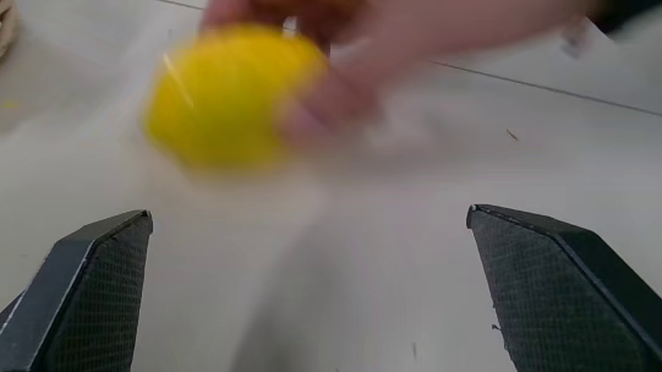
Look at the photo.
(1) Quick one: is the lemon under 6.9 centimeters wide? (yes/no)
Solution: yes
